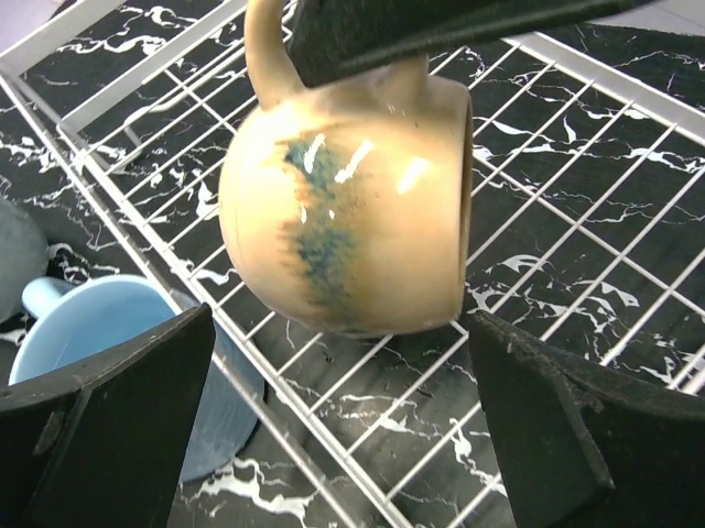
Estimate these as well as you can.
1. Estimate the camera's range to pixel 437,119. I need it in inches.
4.6in
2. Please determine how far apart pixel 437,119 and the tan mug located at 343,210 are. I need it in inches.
1.4in
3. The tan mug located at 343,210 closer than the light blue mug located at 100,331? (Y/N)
Y
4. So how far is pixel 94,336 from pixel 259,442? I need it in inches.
4.3in
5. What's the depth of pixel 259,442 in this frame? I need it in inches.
9.9in
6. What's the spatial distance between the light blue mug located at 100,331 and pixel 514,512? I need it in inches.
8.6in
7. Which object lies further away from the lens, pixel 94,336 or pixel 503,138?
Pixel 503,138
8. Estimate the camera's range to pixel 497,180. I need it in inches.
11.6in
